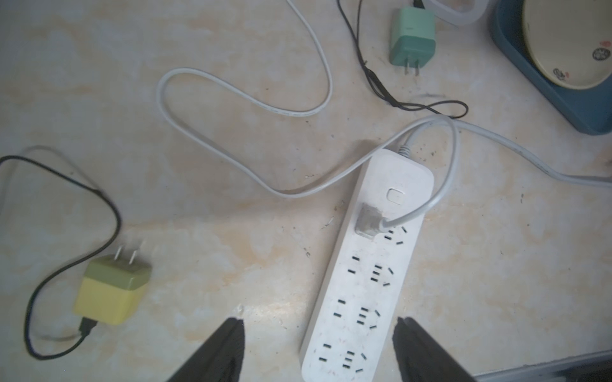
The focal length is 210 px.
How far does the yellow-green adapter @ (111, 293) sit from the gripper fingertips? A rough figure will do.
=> 0.18 m
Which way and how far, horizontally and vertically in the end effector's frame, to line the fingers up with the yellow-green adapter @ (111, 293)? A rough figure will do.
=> left 0.16 m, then down 0.06 m
